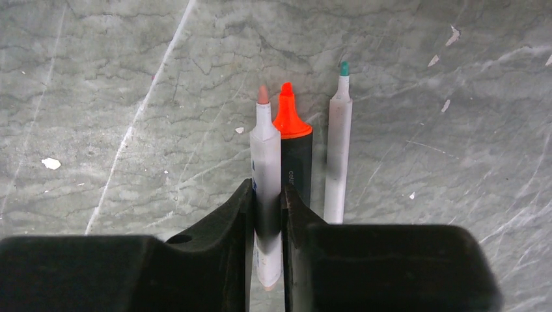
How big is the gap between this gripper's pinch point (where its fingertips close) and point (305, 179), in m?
0.023

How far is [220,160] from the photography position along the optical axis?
162 mm

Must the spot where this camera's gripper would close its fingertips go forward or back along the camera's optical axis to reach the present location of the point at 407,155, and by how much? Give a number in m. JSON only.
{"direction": "forward", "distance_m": 0.038}

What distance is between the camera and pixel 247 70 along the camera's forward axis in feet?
0.470

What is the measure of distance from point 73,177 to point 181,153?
2.26 inches

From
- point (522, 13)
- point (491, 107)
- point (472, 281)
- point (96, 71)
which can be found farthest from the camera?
point (491, 107)

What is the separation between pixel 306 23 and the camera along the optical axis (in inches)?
5.48

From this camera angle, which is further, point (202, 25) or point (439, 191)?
point (439, 191)

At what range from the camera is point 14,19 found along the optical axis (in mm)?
116

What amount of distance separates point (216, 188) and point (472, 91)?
0.556ft

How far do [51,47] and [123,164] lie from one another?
0.062 metres

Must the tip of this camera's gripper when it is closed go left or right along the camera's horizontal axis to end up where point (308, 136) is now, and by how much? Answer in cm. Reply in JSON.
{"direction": "right", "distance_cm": 2.0}

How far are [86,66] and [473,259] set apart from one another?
157 mm

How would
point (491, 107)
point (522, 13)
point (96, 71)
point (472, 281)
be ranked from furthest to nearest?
point (491, 107) > point (522, 13) > point (96, 71) > point (472, 281)

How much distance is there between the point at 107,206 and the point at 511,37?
10.05 inches

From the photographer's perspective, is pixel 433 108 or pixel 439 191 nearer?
pixel 433 108

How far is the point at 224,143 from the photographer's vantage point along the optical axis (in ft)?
0.516

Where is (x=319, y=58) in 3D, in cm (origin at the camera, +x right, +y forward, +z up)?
(2.0, 14.8, 5.0)

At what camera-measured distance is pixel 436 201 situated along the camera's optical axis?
0.691ft

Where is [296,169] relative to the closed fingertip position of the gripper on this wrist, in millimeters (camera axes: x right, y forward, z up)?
(14, 6, 11)

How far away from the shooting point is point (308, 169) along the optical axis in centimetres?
16.0

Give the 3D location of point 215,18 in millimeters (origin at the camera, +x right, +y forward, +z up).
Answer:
(-30, 131, 63)

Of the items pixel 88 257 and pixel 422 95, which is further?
pixel 422 95

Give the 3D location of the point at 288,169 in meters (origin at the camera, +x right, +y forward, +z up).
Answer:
(0.004, 0.154, -0.008)

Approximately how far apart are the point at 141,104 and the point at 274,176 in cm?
7.6

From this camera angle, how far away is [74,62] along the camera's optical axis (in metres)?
0.127

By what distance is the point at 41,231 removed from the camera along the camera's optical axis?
0.521ft
